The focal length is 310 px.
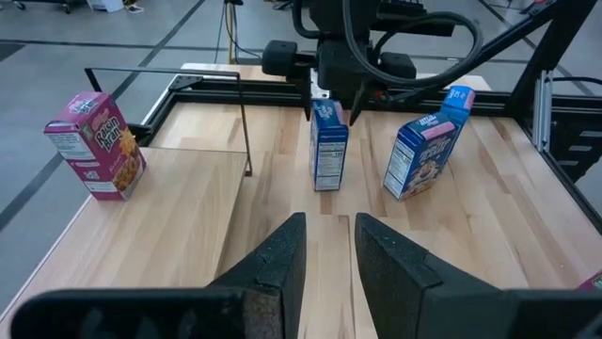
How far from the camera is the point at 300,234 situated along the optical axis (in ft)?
0.28

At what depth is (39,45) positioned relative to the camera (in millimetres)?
2763

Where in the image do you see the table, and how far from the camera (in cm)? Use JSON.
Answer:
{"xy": [327, 235], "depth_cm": 42.5}

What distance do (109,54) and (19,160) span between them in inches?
54.82

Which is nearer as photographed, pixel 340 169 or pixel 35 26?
pixel 340 169

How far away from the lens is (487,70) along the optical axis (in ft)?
7.91

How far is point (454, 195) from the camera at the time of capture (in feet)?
1.57

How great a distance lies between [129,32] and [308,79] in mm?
3435

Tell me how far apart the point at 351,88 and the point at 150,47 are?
304.5 centimetres

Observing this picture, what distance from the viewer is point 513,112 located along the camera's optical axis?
622 millimetres

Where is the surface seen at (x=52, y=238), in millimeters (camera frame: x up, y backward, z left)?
(-301, -1368, 1142)

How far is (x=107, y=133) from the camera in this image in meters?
0.37

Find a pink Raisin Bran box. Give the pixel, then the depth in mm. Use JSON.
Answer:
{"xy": [97, 146], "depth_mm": 348}

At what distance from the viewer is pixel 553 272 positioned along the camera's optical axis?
38.9 centimetres

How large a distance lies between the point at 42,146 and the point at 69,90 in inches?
26.22

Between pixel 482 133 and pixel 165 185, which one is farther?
pixel 482 133

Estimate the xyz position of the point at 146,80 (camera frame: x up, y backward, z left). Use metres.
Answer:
(0.715, -2.360, 1.228)

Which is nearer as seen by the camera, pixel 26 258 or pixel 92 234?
pixel 92 234

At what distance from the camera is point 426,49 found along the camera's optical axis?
9.357 feet

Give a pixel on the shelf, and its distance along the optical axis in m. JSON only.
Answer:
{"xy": [179, 212], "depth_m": 0.395}
